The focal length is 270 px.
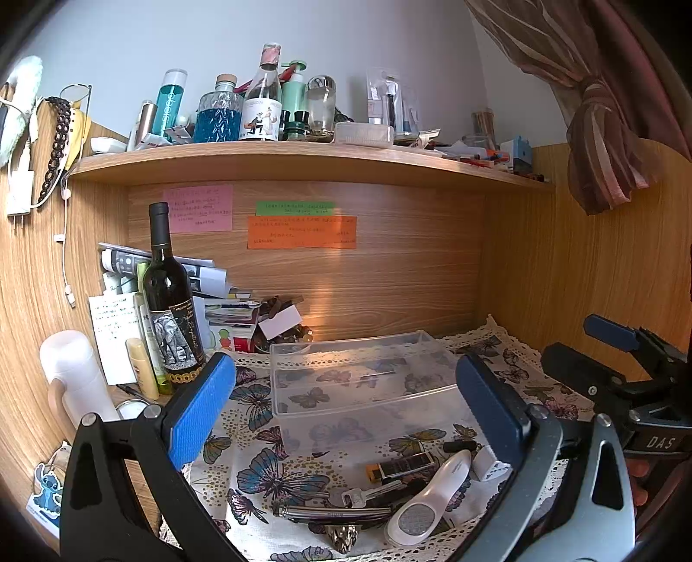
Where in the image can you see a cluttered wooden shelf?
(303, 160)

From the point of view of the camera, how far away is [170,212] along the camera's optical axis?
0.407 meters

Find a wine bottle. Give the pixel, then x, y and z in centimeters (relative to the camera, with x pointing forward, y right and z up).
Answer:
[171,303], at (27.6, -21.6, -2.9)

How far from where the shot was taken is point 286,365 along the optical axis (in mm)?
414

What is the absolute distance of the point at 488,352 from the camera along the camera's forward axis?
486 millimetres

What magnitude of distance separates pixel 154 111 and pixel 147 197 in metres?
0.212

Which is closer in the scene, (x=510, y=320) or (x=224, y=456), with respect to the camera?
(x=224, y=456)

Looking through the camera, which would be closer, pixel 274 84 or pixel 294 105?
pixel 274 84

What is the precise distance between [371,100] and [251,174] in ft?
0.858

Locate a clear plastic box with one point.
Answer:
[359, 381]

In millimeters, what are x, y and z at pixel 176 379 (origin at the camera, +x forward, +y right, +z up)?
(291, -233, -137)

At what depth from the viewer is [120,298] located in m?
0.282

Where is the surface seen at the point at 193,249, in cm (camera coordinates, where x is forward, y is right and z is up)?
(43.8, -28.6, 5.7)

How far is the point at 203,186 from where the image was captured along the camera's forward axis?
1.354ft

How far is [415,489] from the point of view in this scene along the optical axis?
0.198 meters

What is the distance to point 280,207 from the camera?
1.513 ft

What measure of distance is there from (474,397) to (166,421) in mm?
104

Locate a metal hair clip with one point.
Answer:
(329, 515)

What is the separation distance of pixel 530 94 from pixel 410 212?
41.9 cm

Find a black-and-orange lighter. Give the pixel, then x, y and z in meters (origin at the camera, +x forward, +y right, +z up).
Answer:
[400,467], at (0.230, 0.059, -0.203)

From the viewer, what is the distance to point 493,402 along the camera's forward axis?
2.77 inches

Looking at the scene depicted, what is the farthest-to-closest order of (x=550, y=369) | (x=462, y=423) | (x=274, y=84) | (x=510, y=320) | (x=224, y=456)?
(x=510, y=320), (x=462, y=423), (x=274, y=84), (x=224, y=456), (x=550, y=369)

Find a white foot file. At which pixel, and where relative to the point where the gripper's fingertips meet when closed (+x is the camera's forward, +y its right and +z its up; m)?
(428, 497), offset (0.038, 0.074, -0.160)
